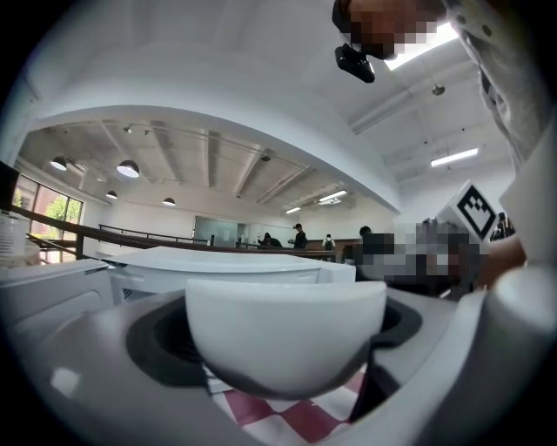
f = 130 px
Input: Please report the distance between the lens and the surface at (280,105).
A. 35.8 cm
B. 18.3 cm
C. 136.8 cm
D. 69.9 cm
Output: C. 136.8 cm
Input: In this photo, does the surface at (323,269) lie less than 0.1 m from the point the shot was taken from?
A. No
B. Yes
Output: A. No
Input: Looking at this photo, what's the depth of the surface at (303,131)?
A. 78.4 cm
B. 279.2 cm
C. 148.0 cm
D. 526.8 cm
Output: C. 148.0 cm
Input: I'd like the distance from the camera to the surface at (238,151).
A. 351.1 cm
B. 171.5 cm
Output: A. 351.1 cm
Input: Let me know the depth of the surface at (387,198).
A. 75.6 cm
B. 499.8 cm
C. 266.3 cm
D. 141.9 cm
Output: C. 266.3 cm
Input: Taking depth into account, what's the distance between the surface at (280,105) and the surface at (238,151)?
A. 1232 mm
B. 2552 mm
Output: B. 2552 mm
